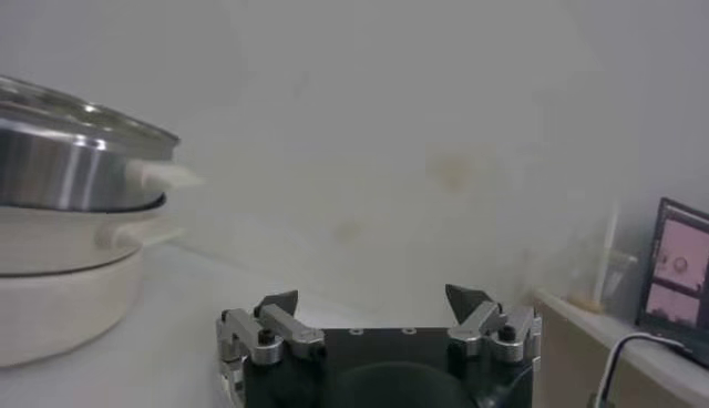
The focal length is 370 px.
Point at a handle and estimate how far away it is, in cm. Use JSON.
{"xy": [156, 176], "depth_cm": 33.4}
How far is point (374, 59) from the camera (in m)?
0.68
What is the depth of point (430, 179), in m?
0.71
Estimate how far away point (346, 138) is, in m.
0.69
